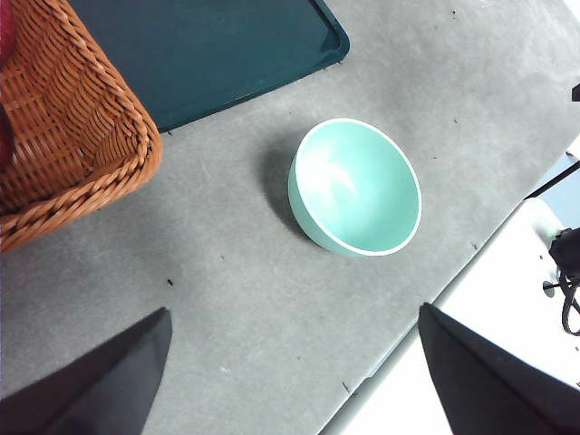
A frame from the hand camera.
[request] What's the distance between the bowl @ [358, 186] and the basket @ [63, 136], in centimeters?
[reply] 24.8
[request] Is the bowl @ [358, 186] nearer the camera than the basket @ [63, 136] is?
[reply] no
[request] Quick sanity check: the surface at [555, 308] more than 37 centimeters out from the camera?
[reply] yes
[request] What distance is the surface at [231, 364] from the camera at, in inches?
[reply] 11.6
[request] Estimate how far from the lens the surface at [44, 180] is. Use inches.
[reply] 10.9
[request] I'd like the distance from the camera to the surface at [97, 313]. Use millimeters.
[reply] 270
